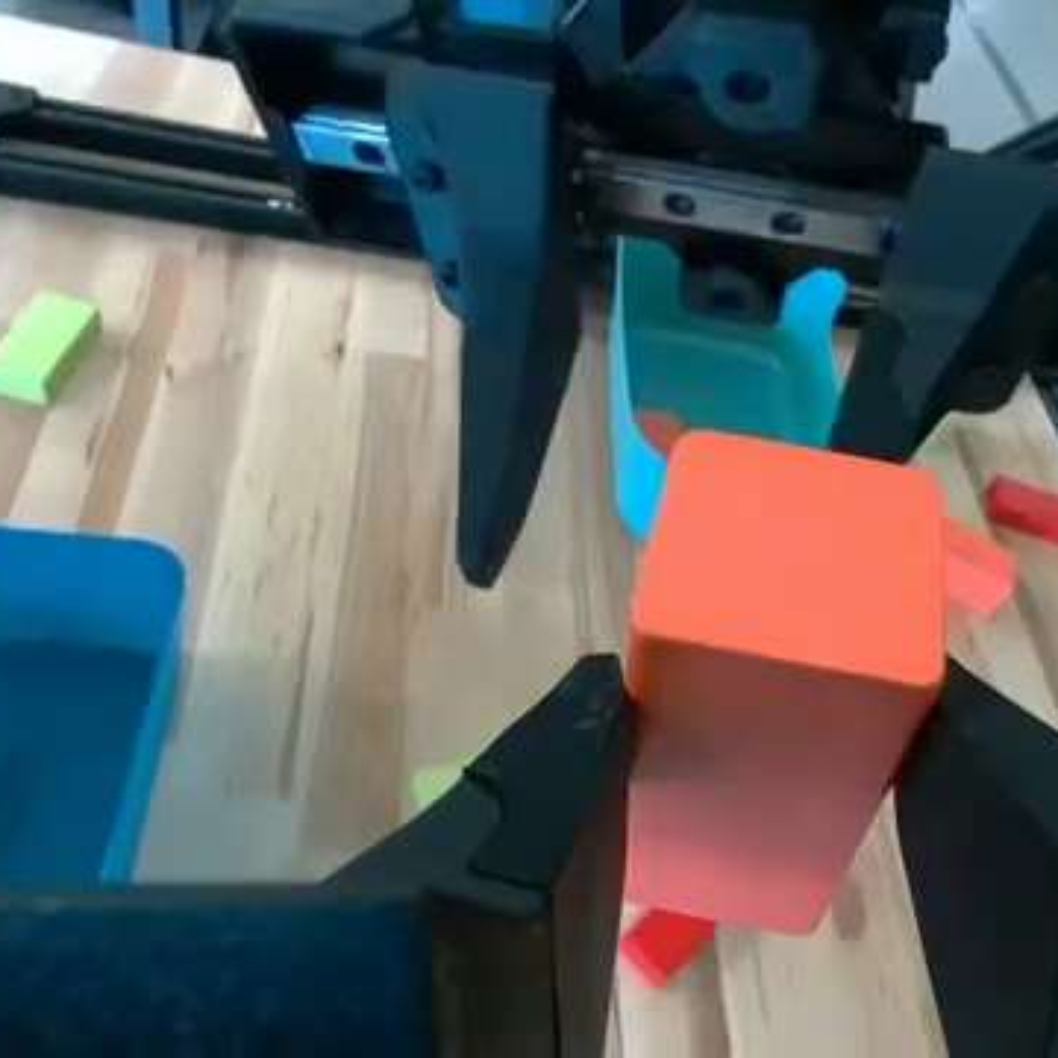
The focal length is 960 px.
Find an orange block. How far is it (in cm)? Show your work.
Pixel: (789, 656)
Edges: (628, 661), (924, 714)
Size in the image = sqrt((924 - 628)^2 + (714 - 661)^2) = 301 px
Physical size ≈ 2.8 cm
Depth = focal length * physical size / size in the image = 960 * 2.8 / 301 = 8.9 cm
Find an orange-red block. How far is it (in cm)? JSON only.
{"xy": [662, 938], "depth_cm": 38.3}
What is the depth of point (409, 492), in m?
0.496
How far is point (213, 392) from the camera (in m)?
0.497
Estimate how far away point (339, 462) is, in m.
0.494
